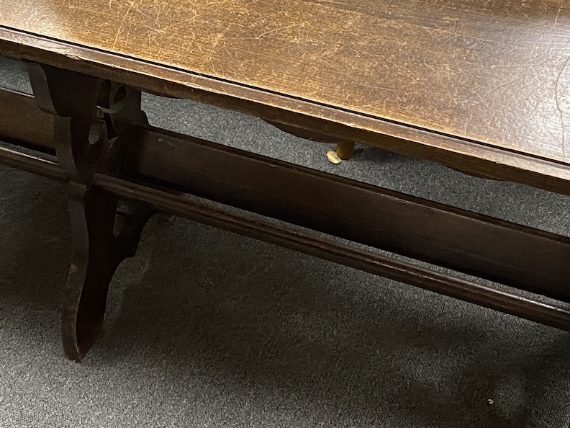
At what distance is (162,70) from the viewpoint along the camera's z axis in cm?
113

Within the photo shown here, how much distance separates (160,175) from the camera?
1572mm

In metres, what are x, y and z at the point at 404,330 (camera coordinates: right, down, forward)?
(0.17, 0.16, 1.65)

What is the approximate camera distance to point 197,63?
1136 millimetres

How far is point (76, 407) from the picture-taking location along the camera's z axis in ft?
5.08

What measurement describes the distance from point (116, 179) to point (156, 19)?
37cm

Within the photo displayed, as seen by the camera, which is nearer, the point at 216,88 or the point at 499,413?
the point at 216,88

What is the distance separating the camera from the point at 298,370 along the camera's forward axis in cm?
160

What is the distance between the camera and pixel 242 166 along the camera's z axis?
1519 millimetres

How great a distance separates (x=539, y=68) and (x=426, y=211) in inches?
13.9

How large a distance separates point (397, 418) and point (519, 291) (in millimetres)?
243

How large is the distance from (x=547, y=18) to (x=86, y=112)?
0.57 meters

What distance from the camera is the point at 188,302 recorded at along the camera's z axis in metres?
1.68

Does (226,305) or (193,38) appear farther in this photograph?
(226,305)

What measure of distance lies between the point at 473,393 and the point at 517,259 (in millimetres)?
245

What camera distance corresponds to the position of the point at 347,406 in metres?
1.56

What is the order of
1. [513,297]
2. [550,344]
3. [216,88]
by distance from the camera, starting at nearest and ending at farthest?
[216,88], [513,297], [550,344]

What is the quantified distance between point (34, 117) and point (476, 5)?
0.69 metres

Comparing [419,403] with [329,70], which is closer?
[329,70]

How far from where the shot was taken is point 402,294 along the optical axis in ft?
5.58

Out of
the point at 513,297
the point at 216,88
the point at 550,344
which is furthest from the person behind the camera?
the point at 550,344

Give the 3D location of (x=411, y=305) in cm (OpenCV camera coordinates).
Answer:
(18, 13, 169)

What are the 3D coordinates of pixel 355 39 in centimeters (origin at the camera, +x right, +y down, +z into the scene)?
(7, -18, 117)
